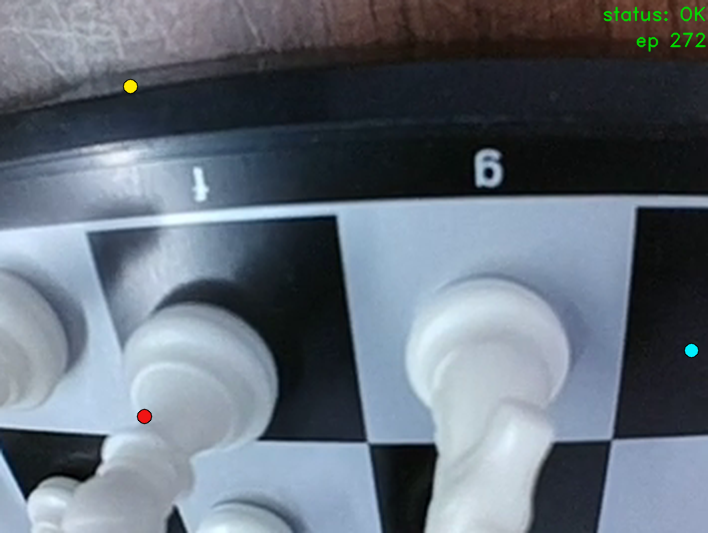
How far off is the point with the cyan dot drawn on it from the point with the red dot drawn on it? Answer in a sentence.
Straight-line distance, the point with the red dot drawn on it to the point with the cyan dot drawn on it: 6.3 centimeters.
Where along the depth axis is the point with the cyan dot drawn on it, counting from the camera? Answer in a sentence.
From where the picture was taken, the point with the cyan dot drawn on it is about 7.2 centimeters away.
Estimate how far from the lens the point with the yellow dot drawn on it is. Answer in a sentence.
Looking through the camera, the point with the yellow dot drawn on it is about 8.5 centimeters away.
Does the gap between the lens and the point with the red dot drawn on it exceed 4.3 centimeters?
Yes
